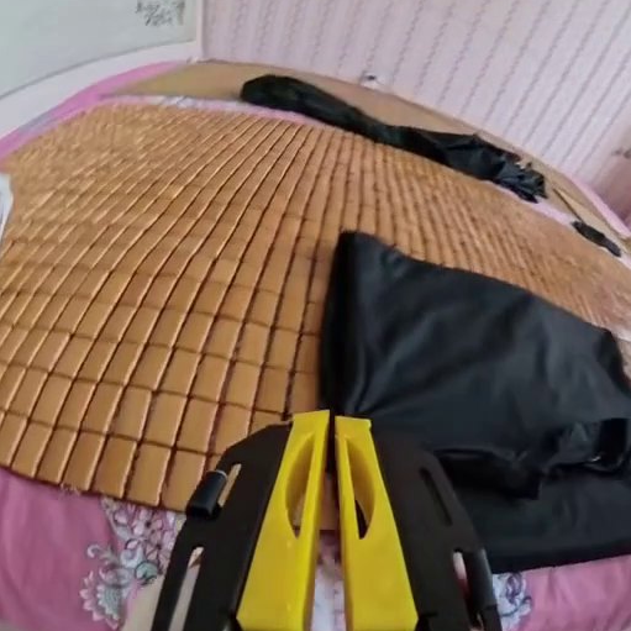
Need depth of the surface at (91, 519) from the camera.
Roughly 19.8cm
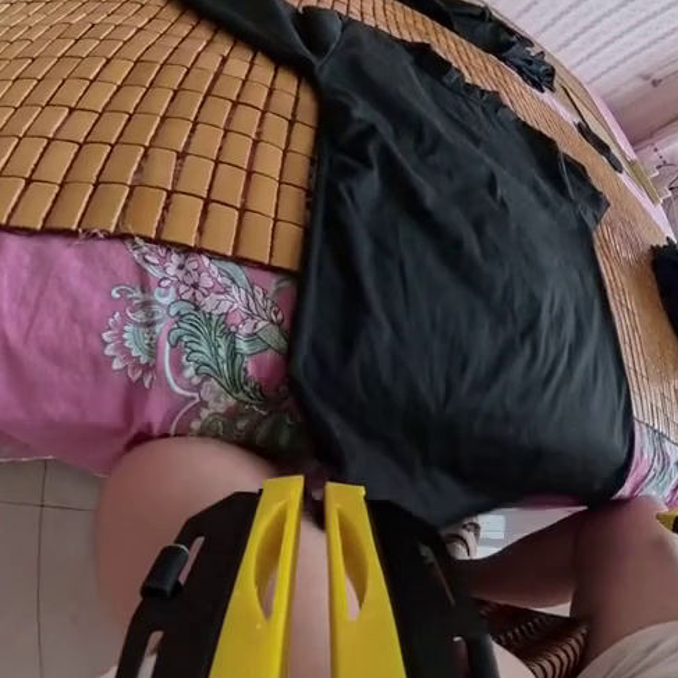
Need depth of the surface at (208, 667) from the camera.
Roughly 4.9cm
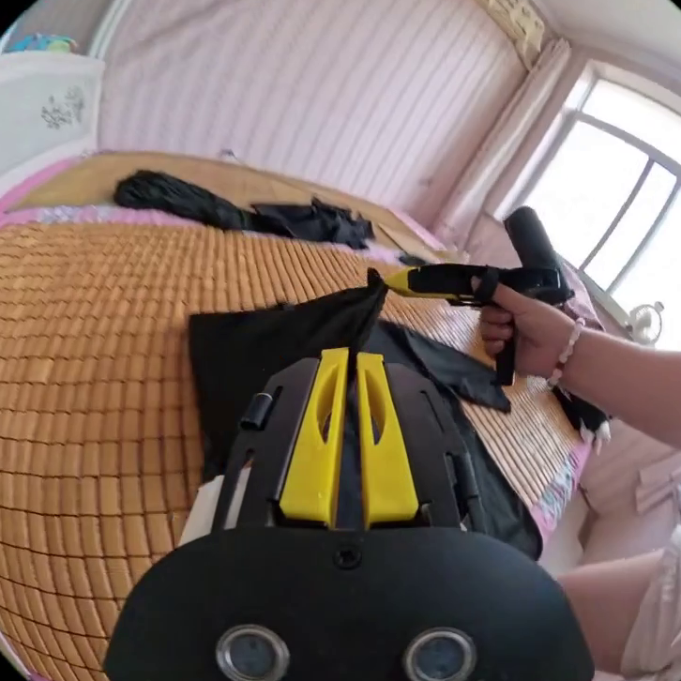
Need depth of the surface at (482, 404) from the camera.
Roughly 60.4cm
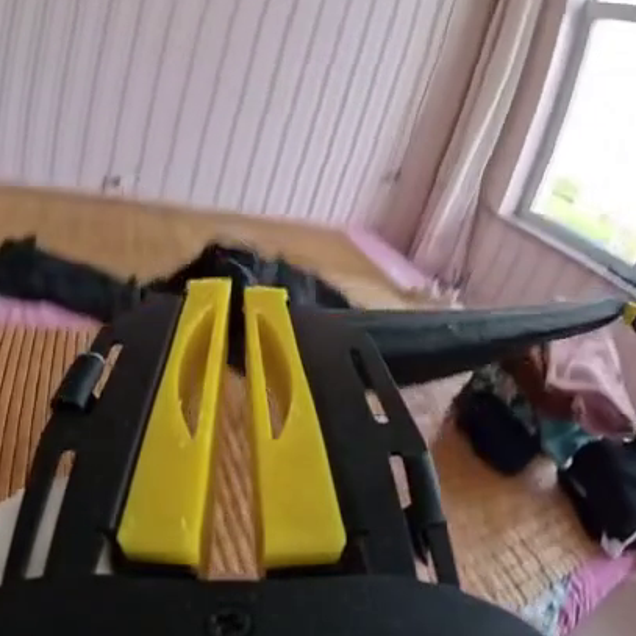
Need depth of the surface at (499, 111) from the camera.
Roughly 251.3cm
